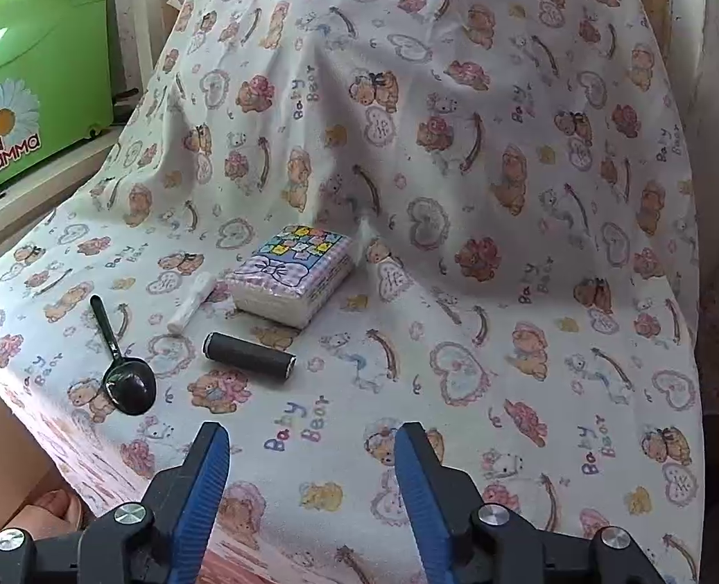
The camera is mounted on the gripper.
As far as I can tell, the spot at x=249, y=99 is 30 cm from the camera.
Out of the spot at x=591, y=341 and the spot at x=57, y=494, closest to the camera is the spot at x=591, y=341.
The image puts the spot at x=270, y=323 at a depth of 25 cm.
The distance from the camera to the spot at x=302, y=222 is 31 cm.
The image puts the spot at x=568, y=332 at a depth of 26 cm.
